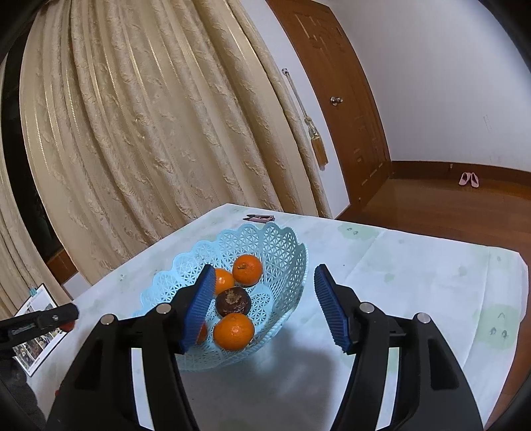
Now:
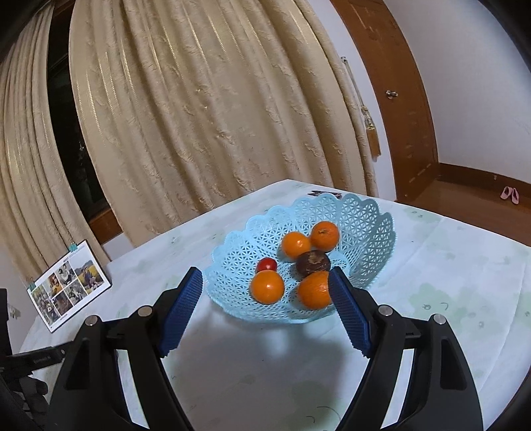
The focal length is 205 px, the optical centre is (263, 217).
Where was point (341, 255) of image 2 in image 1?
[266, 288]
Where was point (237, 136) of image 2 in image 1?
[177, 163]
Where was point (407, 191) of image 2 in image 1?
[360, 194]
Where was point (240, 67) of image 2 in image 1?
[177, 91]
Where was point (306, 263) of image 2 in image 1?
[224, 303]
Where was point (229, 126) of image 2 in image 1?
[166, 154]
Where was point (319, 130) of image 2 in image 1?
[260, 147]
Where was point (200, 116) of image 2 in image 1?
[140, 146]
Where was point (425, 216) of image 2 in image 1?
[361, 233]
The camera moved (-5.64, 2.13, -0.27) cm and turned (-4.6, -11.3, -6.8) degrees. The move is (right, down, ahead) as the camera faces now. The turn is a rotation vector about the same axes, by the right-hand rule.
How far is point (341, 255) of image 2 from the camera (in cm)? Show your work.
Same point in image 1: (266, 288)
Lens distortion: too large to triangulate
Estimated depth ≈ 23.9 cm
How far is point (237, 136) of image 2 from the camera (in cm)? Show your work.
Same point in image 1: (177, 163)
Lens distortion: too large to triangulate
Estimated depth ≈ 79.1 cm
